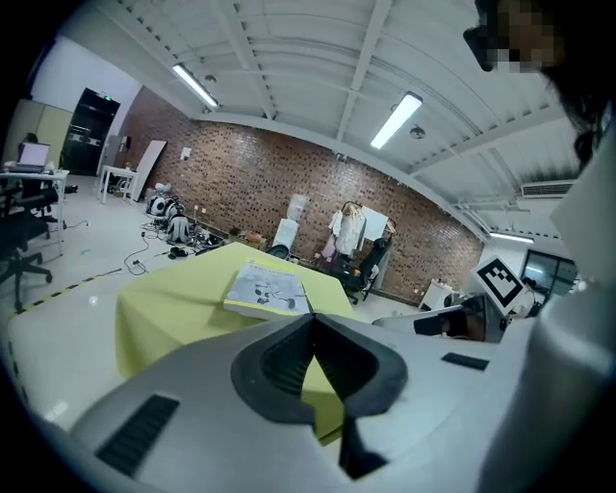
* **book position in the image:** x=268, y=290
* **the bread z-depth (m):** Not visible
